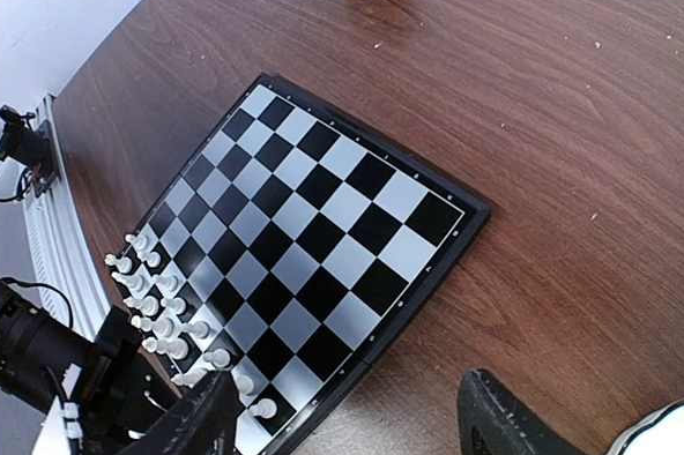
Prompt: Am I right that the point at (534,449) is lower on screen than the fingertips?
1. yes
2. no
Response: 1.

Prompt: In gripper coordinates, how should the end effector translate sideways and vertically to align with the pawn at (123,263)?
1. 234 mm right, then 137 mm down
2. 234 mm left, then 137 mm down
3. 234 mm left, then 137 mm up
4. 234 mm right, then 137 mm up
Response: 2.

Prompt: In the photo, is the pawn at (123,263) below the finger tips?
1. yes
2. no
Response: 2.

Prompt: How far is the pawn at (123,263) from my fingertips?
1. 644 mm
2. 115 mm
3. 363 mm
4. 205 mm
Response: 3.

